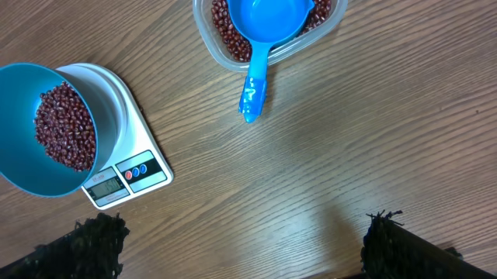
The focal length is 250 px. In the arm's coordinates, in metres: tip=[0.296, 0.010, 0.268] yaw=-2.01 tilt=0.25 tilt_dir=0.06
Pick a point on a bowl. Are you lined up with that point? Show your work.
Bowl: at (40, 175)
Going straight down, the gripper lands at: (270, 122)
Error right in the image ≈ -0.314 m
Error up in the image ≈ -0.070 m
Image right, in the arm's axes = (cos(yaw), sin(yaw)) = (cos(-2.01), sin(-2.01)) = (-0.425, -0.905)
Image up, in the arm's axes = (-sin(yaw), cos(yaw)) = (0.905, -0.425)
Move = error right × image right + error up × image up = -0.314 × (-0.425, -0.905) + (-0.070) × (0.905, -0.425) = (0.070, 0.314) m
Goal = tip + move = (0.296, 0.010) + (0.070, 0.314) = (0.366, 0.324) m
Distance to move = √(0.070² + 0.314²) = 0.322 m
Lined up (within 0.02 m)? 0.322 ≥ 0.02, so no
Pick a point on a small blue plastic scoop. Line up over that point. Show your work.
Small blue plastic scoop: at (268, 20)
Going straight down, the gripper lands at: (270, 122)
Error right in the image ≈ -0.004 m
Error up in the image ≈ 0.128 m
Image right, in the arm's axes = (cos(yaw), sin(yaw)) = (cos(-2.01), sin(-2.01)) = (-0.425, -0.905)
Image up, in the arm's axes = (-sin(yaw), cos(yaw)) = (0.905, -0.425)
Move = error right × image right + error up × image up = -0.004 × (-0.425, -0.905) + 0.128 × (0.905, -0.425) = (0.118, -0.051) m
Goal = tip + move = (0.296, 0.010) + (0.118, -0.051) = (0.414, -0.041) m
Distance to move = √(0.118² + (-0.051)²) = 0.129 m
Lined up already (within 0.02 m)? 0.129 ≥ 0.02, so no
